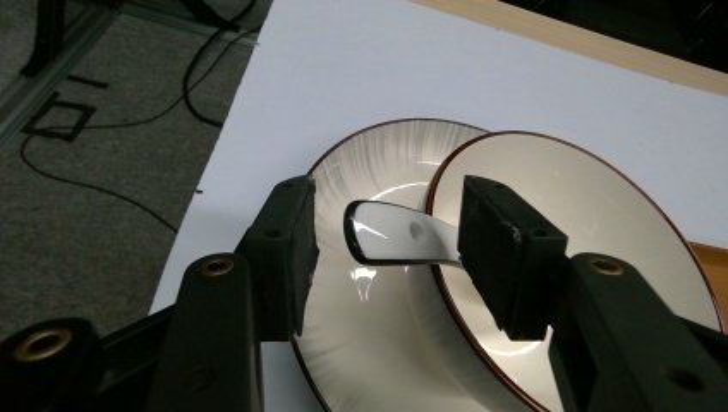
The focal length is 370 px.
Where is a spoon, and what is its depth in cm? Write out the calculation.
Position in the image: (395, 234)
Opposite edges: (401, 263), (403, 206)
Size in the image = √((403 - 401)² + (263 - 206)²) = 57 px
True size ≈ 1.7 cm
Distance = focal length × true size / size in the image = 370 × 1.7 / 57 = 11.0 cm
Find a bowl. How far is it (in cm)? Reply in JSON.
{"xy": [582, 232], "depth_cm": 16.9}
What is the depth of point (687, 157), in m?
0.312
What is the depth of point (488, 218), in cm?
8.8
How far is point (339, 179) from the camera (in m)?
0.190
